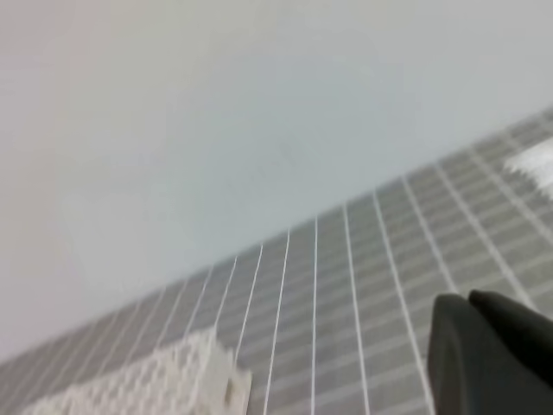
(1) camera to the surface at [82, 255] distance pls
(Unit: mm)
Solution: 876 mm
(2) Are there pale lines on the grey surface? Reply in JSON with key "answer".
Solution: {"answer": "yes"}
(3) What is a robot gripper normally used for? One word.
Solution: Grasping
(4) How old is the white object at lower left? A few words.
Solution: Can't tell from the photo.
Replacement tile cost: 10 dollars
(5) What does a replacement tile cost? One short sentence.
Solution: A replacement tile costs 10 dollars.
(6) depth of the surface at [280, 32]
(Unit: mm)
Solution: 657 mm
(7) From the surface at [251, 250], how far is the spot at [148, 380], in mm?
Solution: 337 mm
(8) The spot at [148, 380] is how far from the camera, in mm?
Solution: 489 mm
